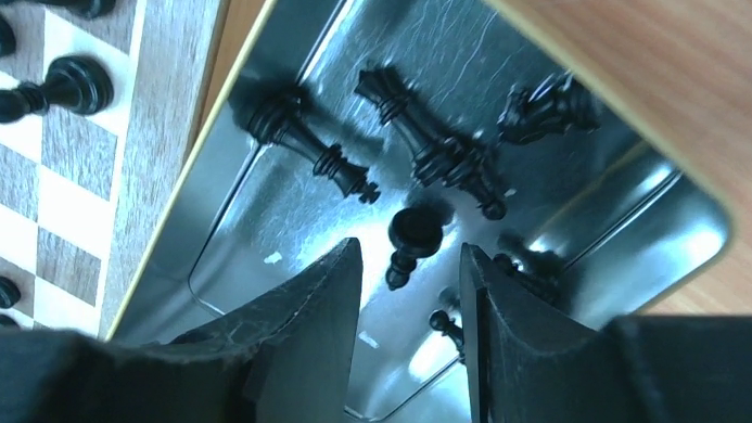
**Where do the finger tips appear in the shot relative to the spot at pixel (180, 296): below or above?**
above

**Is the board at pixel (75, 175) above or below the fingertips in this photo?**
above

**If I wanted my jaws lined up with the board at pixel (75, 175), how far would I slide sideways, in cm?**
left: 12.6

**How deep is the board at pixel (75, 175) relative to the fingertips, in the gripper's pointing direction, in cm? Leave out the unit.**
3.4

